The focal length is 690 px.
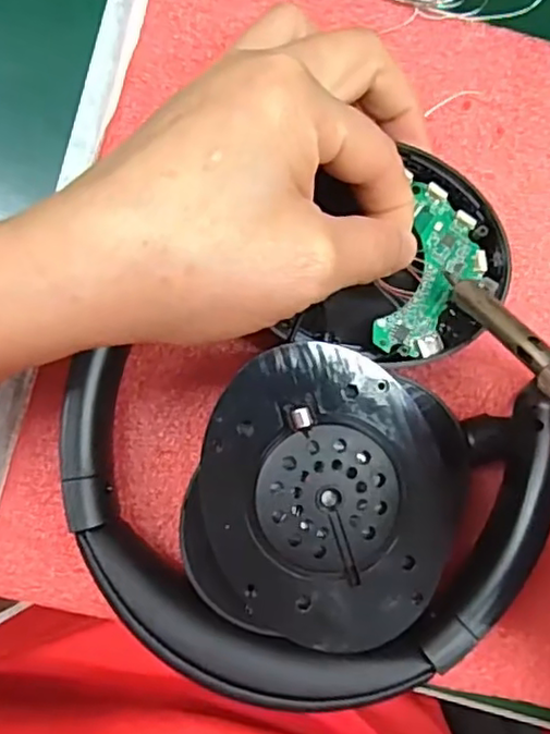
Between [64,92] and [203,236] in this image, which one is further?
[64,92]

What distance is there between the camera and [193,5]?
23.8 cm

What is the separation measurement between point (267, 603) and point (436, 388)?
0.093 meters

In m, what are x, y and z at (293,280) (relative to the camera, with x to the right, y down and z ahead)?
(0.005, -0.022, 0.170)

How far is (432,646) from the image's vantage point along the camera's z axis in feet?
0.703

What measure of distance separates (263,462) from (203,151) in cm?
8.8

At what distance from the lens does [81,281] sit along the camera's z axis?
0.159 meters

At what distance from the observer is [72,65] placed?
0.242m

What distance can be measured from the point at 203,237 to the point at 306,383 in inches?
2.33

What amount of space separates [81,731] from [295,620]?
0.335 feet

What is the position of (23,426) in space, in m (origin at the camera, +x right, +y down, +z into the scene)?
(-0.083, 0.019, 0.232)

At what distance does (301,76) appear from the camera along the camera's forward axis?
16.9cm

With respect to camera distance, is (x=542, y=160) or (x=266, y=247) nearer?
(x=266, y=247)

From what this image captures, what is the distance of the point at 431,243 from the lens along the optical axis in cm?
22.6

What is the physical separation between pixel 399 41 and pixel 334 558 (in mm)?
180

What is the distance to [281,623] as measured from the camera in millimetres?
202

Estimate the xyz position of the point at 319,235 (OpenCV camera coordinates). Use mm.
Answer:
(11, -33, 170)

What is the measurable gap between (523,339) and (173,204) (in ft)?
0.328

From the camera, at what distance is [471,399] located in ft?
0.794

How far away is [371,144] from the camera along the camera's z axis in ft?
0.620

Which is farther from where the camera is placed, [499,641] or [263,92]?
[499,641]
